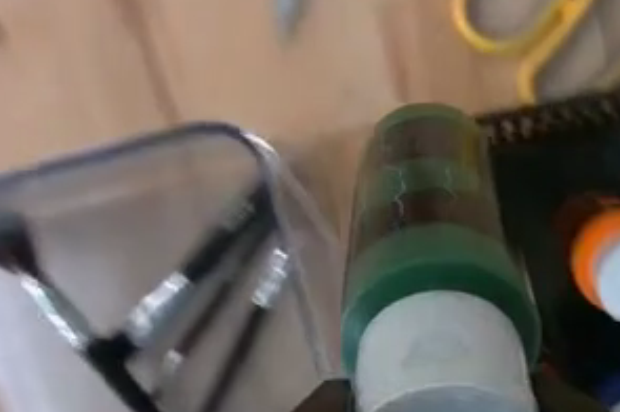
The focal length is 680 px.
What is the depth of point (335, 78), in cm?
29.0
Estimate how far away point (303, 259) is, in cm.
31.0
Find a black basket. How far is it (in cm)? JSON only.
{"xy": [614, 143], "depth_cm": 27.7}
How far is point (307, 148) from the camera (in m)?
0.299
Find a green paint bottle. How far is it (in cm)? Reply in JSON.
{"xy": [442, 333], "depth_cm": 9.4}
